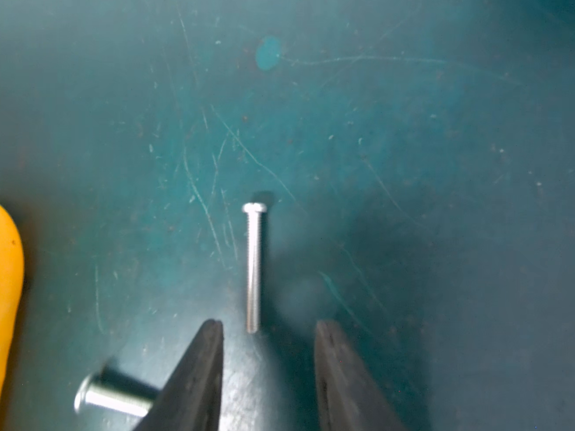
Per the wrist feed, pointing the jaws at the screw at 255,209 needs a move up.
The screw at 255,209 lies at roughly 0.11 m from the camera.
